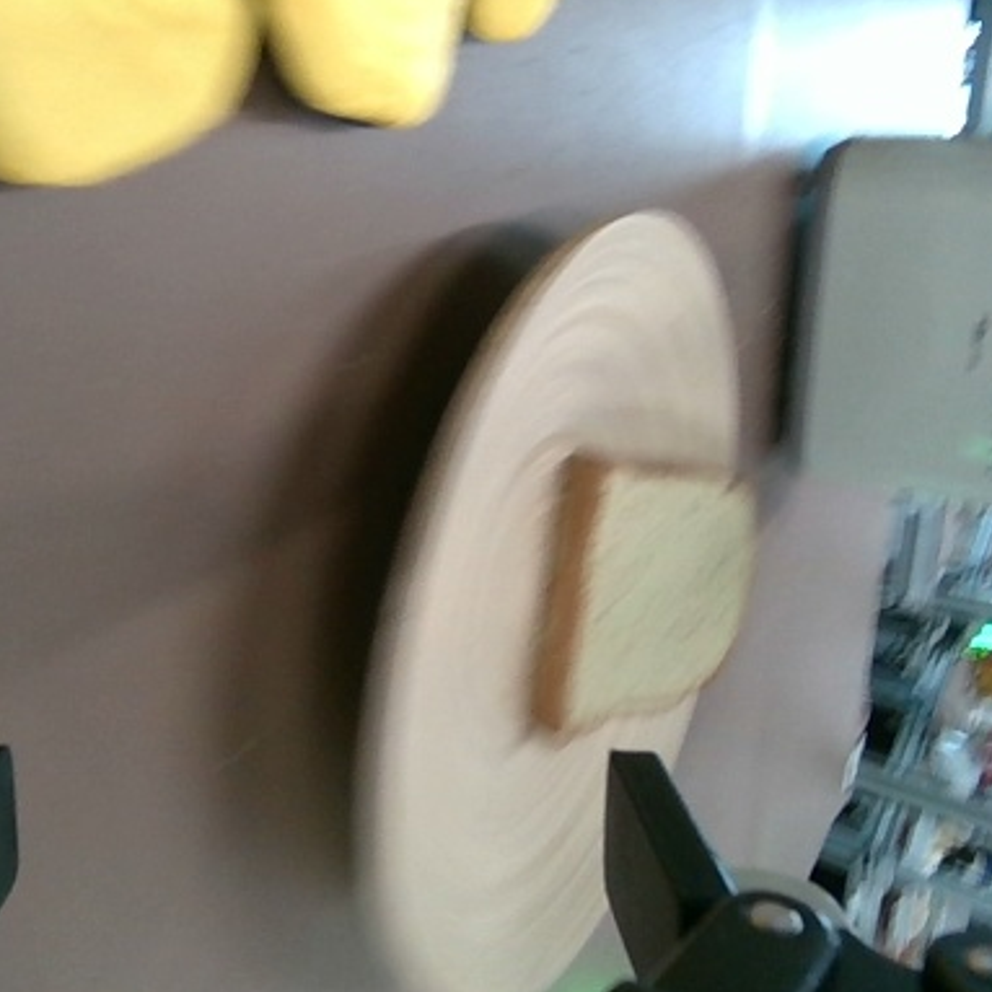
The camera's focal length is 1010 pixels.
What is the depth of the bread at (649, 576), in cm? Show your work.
Real size: about 10.8 cm
Endpoints: (630, 713), (664, 470)
Size in pixels = sqrt((664 - 630)^2 + (713 - 470)^2) = 245 px
Distance from the camera = focal length * real size / size in pixels = 1010 * 10.8 / 245 = 44.5 cm
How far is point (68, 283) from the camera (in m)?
0.214
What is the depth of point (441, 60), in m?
0.272
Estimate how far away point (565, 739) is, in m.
0.415
